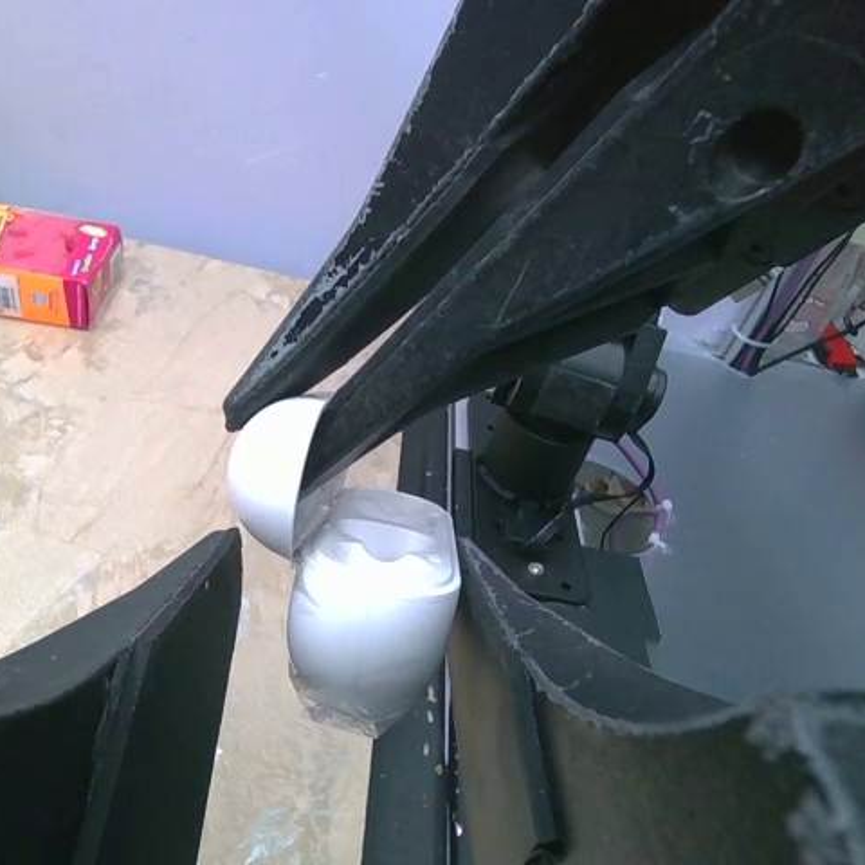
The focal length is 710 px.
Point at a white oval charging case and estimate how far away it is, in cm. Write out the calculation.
Location: (372, 550)
Opposite edges: (304, 397), (408, 708)
Span in the image = √((408 - 304)² + (708 - 397)²) = 328 px
Actual span ≈ 4.8 cm
Distance from the camera = focal length · actual span / span in the image = 710 · 4.8 / 328 = 10.4 cm
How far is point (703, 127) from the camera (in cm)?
7.3
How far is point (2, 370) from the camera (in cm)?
47.8
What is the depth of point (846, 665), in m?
0.423
